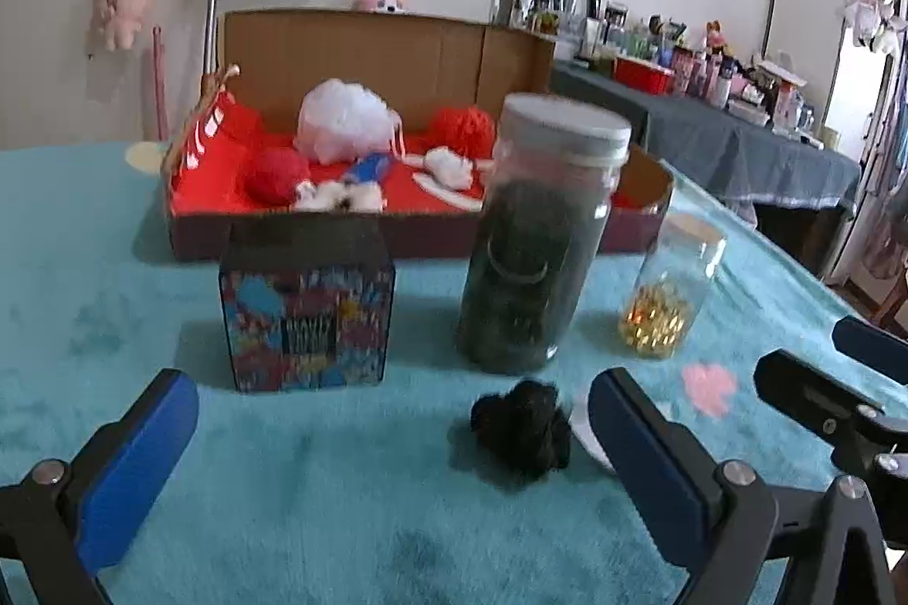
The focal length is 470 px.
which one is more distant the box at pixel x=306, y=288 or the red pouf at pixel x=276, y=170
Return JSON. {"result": "red pouf"}
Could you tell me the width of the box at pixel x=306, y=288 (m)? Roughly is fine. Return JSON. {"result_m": 0.07}
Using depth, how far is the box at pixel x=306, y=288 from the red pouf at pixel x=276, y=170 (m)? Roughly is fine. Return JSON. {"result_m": 0.19}
